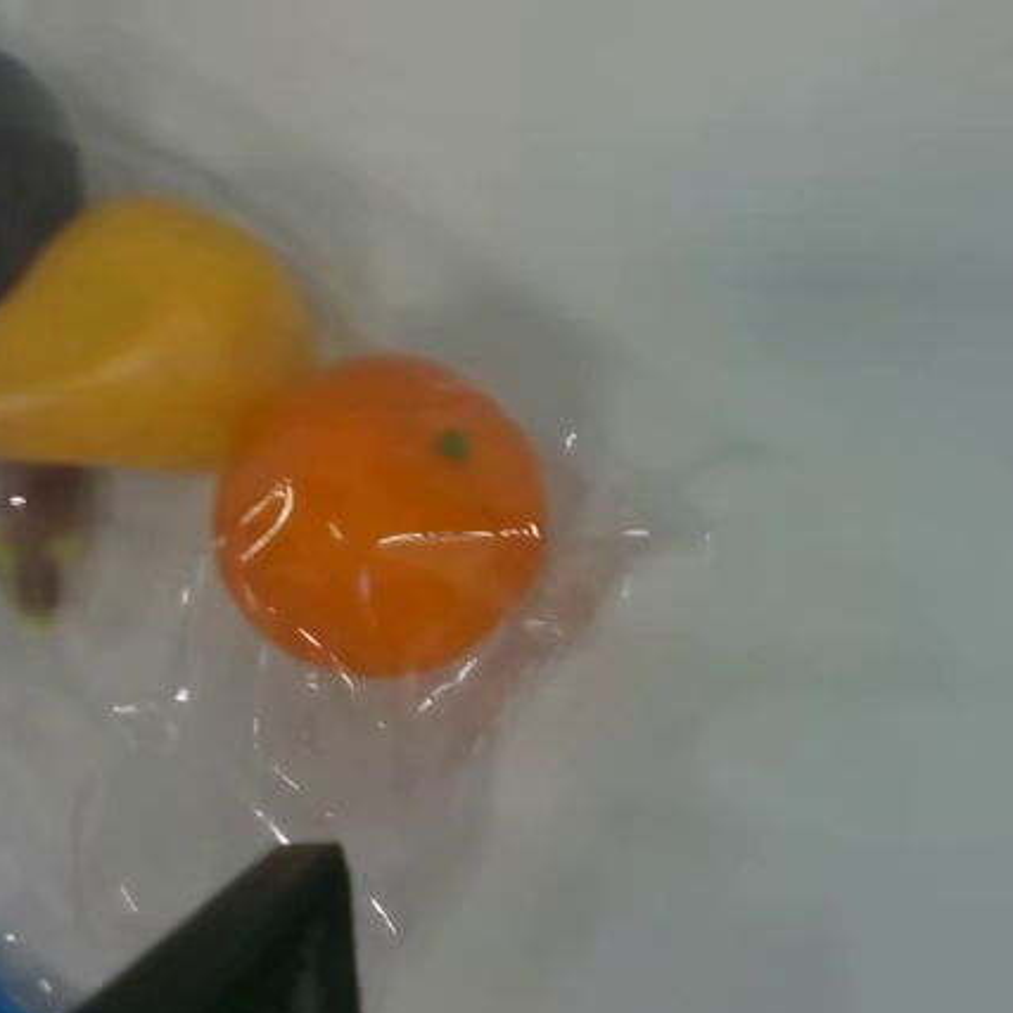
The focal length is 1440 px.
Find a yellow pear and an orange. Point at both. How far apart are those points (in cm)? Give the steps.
Yellow pear: pixel (153, 321), depth ≈ 34.4 cm
Orange: pixel (380, 508), depth ≈ 32.2 cm
Gap in the image plane ≈ 7.4 cm
Depth gap = 34.4 - 32.2 = 2.2 cm
Distance = √(gap in the image plane² + depth gap²) = √(7.4² + 2.2²) = 7.7 cm
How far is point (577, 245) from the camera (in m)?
0.419
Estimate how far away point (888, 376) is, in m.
0.394
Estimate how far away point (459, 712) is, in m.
0.369
